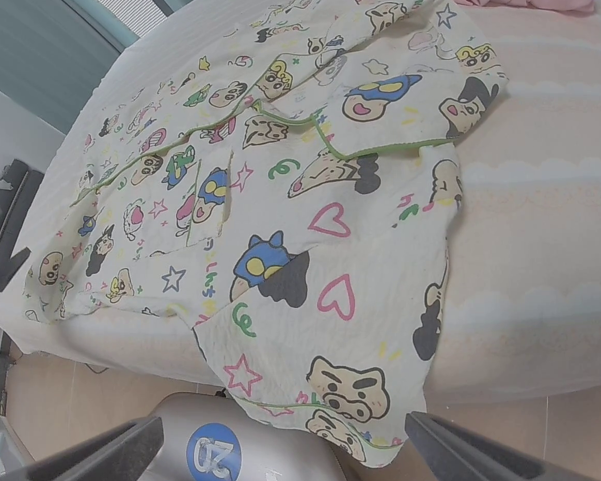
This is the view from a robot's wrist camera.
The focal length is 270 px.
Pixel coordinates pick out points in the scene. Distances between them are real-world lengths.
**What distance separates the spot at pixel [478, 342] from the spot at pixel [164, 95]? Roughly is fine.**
0.50 meters.

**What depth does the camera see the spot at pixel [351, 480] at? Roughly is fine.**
0.26 meters.

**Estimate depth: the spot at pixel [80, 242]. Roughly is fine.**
0.30 meters.

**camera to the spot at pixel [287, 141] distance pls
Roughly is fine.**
0.20 meters.

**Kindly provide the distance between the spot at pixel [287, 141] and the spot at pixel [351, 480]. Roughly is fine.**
0.40 meters.

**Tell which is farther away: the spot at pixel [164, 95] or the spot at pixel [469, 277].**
The spot at pixel [164, 95].

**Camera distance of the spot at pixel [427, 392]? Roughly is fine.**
0.13 meters.

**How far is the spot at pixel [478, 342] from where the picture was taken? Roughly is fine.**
0.11 meters.

